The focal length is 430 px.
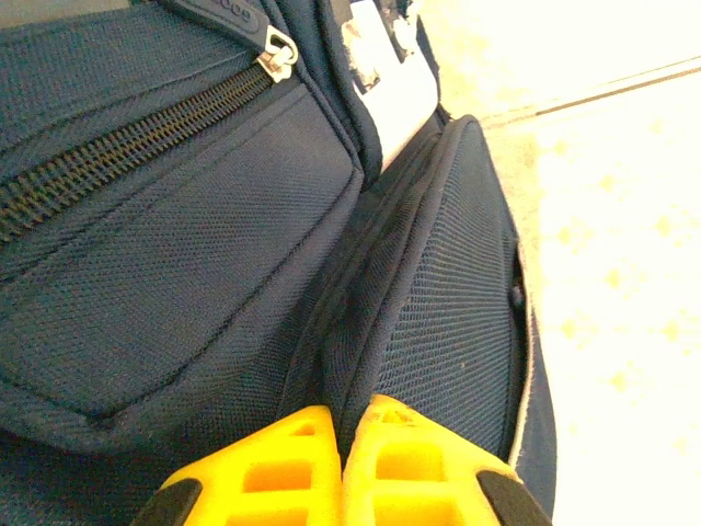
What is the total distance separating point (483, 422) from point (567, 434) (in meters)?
0.566

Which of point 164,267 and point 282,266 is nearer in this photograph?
point 164,267

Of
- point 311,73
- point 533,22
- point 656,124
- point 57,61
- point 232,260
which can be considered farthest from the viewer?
point 656,124

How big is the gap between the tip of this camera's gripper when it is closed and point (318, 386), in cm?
1.7

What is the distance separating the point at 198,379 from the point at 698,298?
652mm

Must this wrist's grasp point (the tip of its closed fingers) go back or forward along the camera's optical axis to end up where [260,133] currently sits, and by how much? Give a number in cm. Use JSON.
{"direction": "forward", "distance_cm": 2.1}

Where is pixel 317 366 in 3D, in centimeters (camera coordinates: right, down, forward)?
(-0.7, 2.6, 11.1)

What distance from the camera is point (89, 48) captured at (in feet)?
0.278

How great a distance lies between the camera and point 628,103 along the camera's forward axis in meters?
0.610

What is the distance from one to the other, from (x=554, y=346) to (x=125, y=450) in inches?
26.29

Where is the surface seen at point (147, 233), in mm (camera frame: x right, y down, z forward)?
(-40, -6, 86)

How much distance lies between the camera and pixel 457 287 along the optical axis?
14.0 cm

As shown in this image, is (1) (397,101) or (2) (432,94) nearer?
(1) (397,101)

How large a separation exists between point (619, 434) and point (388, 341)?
618 mm

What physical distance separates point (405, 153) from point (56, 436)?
0.505 ft

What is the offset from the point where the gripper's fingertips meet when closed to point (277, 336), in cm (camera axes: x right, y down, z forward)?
(-1.8, -1.6, 1.6)

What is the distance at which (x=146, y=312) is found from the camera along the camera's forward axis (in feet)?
0.275

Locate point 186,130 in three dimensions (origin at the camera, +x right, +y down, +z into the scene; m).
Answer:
(-0.036, -0.030, 0.098)

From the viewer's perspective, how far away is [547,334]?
648mm

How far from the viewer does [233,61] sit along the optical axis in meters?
0.115

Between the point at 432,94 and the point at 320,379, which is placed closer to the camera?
the point at 320,379

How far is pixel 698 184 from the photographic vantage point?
554mm

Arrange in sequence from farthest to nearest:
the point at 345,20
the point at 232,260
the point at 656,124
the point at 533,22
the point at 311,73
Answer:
the point at 656,124, the point at 533,22, the point at 345,20, the point at 311,73, the point at 232,260

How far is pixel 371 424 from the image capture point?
0.077 metres

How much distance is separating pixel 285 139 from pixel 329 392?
0.230 feet

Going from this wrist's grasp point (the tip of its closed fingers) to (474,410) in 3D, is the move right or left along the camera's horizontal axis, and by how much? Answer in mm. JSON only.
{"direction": "right", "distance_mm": 41}

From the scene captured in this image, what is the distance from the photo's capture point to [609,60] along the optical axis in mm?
572
